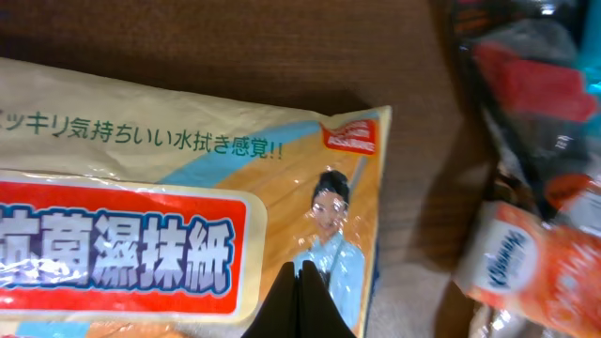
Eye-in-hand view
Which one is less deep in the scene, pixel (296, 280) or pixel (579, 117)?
Pixel (296, 280).

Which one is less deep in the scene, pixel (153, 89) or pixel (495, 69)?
Pixel (153, 89).

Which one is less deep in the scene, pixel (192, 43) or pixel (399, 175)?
Pixel (192, 43).

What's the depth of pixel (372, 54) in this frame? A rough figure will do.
Roughly 16 cm.

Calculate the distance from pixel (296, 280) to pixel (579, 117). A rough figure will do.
Roughly 17 cm.

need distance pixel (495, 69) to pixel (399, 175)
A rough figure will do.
Roughly 8 cm.

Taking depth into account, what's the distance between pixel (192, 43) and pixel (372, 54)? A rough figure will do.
Roughly 9 cm.

